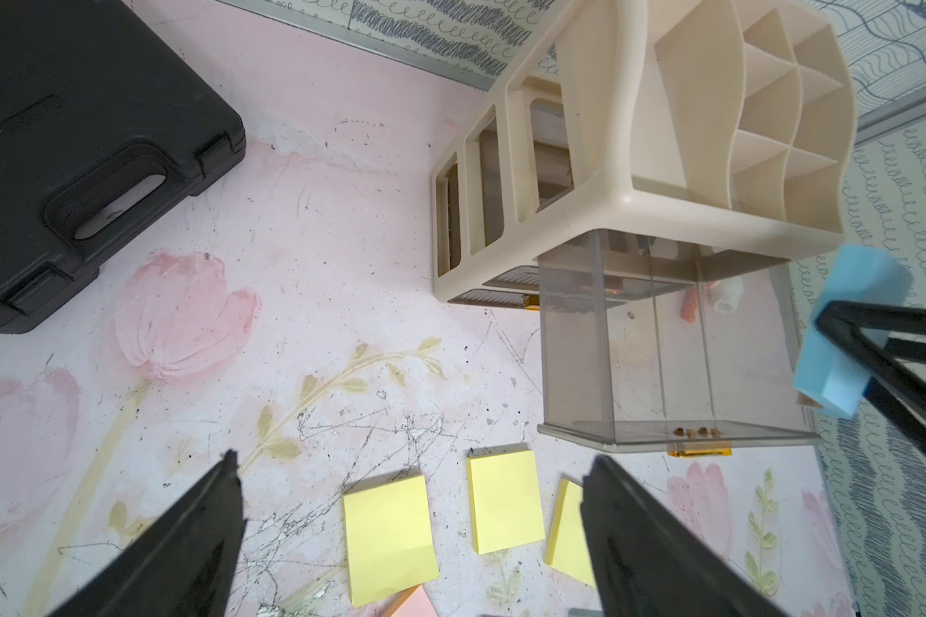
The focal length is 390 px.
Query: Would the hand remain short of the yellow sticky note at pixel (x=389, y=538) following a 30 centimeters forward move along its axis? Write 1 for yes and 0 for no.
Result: 0
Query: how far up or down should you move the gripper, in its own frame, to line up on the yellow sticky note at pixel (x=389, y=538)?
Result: It's 26.9 centimeters down.
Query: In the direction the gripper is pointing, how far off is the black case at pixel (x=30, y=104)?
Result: 24.3 centimeters.
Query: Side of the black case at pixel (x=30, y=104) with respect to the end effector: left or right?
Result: It's left for the black case at pixel (x=30, y=104).
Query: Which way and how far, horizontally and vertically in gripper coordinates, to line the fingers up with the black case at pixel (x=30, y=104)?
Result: Move 28.4 centimeters left and 5.5 centimeters up.
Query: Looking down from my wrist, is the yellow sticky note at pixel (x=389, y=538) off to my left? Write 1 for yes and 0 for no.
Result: 1
